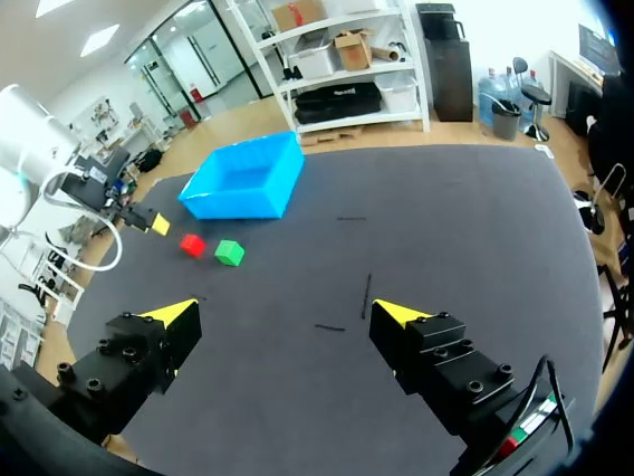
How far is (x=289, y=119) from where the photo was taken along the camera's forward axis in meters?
1.81

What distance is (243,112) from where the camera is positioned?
3.12 metres

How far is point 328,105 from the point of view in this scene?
1.68 m

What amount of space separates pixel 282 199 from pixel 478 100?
6.421 feet

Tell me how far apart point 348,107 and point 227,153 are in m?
1.48

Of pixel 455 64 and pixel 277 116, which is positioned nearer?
pixel 455 64

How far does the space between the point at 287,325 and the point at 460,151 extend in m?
0.41

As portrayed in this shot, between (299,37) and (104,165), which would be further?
(299,37)

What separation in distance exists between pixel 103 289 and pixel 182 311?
64.2 centimetres

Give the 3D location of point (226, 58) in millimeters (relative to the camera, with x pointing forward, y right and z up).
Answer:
(2779, -1394, 2877)

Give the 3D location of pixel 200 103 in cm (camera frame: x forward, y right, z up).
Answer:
(344.6, -210.3, 247.1)

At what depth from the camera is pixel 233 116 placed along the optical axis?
10.406 ft

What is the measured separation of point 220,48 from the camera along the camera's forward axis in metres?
2.62

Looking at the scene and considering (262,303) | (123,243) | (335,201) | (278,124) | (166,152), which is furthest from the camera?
(166,152)

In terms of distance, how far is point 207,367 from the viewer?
0.869 feet

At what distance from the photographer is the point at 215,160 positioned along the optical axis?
503mm

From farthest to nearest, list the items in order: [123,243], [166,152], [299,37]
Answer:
[166,152] → [299,37] → [123,243]

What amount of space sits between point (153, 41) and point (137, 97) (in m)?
1.28

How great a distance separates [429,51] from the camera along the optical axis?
114.7 centimetres

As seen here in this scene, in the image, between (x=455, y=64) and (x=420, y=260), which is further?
(x=455, y=64)

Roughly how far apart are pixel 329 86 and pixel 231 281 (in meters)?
1.99

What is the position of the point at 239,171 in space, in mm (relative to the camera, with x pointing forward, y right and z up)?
(532, -185, 160)

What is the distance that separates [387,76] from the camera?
150.5 cm
